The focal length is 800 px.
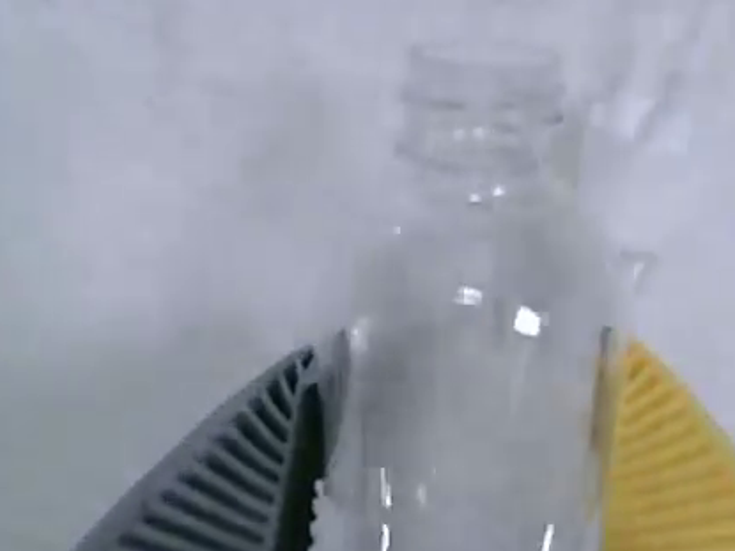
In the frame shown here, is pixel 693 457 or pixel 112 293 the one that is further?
pixel 112 293

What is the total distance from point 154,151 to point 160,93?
0.011 meters

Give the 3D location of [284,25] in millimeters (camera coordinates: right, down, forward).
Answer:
(-14, -43, 138)

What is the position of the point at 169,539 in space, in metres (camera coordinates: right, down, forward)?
(-0.022, 0.029, 0.091)

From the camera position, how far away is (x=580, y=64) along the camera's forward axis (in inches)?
5.53

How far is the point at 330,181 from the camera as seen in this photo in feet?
0.494

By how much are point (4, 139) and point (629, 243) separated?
0.118 metres

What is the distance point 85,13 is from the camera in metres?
0.137

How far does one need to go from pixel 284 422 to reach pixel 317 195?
0.175 ft

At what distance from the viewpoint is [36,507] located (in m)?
0.183

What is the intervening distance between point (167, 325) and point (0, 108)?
0.049m

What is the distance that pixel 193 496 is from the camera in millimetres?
97

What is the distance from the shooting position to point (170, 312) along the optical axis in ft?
0.533

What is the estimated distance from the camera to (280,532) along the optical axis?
0.094m

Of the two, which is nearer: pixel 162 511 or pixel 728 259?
pixel 162 511

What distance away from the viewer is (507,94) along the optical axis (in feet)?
0.467

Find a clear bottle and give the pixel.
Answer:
[471, 349]
